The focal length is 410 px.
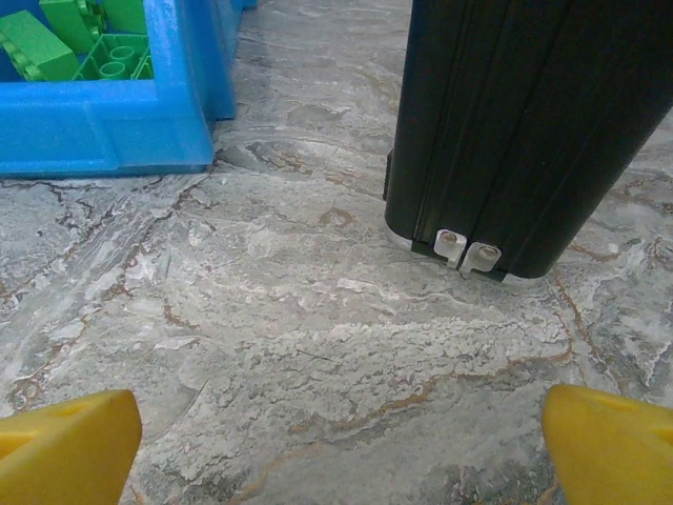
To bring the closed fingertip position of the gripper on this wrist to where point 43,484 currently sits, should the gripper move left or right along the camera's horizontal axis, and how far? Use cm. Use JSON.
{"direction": "left", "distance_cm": 4.9}

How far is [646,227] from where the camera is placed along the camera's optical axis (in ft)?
0.614

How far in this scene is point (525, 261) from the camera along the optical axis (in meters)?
0.140

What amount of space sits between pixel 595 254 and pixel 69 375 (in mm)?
217

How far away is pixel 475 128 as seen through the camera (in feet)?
0.357

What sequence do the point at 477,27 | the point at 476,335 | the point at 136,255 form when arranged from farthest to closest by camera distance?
the point at 136,255 > the point at 476,335 > the point at 477,27

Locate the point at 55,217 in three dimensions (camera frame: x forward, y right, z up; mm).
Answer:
(192, -133, 17)

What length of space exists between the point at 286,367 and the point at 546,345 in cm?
9.8

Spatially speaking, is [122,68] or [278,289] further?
[122,68]

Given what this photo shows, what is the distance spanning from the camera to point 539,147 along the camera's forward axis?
0.346ft

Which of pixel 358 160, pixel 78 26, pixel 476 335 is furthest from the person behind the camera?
pixel 78 26

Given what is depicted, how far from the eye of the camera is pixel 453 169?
12.2 cm

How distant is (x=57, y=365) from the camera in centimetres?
15.0

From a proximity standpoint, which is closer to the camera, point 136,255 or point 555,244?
point 555,244

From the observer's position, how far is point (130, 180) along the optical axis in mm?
205

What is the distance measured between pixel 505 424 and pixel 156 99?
171mm

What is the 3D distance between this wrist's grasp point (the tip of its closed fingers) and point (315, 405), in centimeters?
5.2

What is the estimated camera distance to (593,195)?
0.371 ft

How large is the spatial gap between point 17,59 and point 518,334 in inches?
10.83

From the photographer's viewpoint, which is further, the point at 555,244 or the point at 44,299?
the point at 44,299

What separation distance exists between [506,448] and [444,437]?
20mm

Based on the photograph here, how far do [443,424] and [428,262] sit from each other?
0.066 meters

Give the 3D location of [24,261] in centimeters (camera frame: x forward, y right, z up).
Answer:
(17.7, -13.7, -0.4)

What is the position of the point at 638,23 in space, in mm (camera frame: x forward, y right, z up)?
(78, 58, 44)

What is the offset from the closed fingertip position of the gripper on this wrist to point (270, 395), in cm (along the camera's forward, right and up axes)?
(5.0, -2.5, -1.4)

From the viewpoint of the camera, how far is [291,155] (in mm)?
216

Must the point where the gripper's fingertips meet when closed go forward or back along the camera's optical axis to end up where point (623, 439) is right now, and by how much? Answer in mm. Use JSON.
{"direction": "back", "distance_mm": 24}
